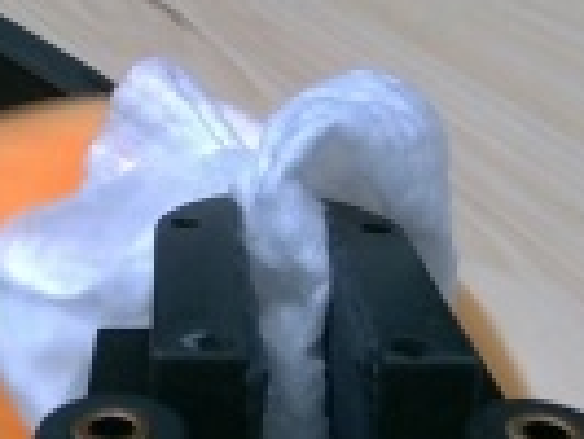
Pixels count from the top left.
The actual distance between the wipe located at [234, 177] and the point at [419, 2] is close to 11.9 inches.
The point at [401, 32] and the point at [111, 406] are 12.4 inches apart.
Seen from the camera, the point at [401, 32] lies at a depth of 14.5 inches.
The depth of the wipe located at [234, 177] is 4.0 inches.
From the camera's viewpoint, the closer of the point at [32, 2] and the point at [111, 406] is the point at [111, 406].
